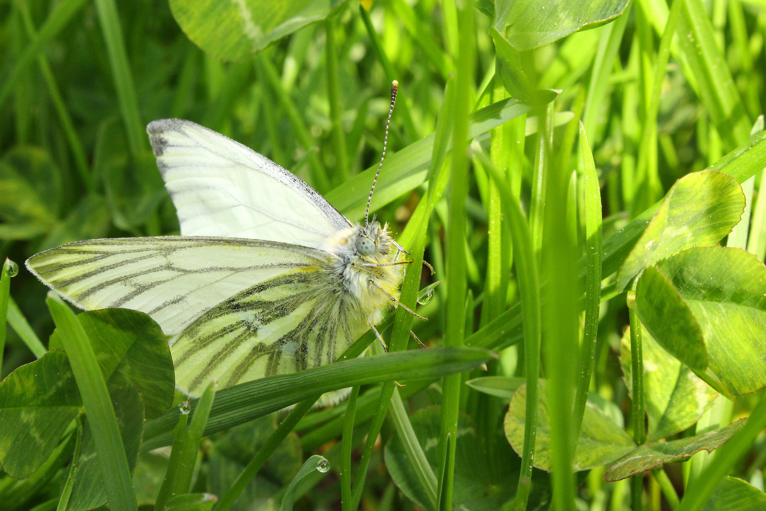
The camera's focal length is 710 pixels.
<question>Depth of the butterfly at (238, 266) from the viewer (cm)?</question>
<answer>around 6.3cm</answer>
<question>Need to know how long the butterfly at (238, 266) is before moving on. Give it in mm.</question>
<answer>around 33mm</answer>
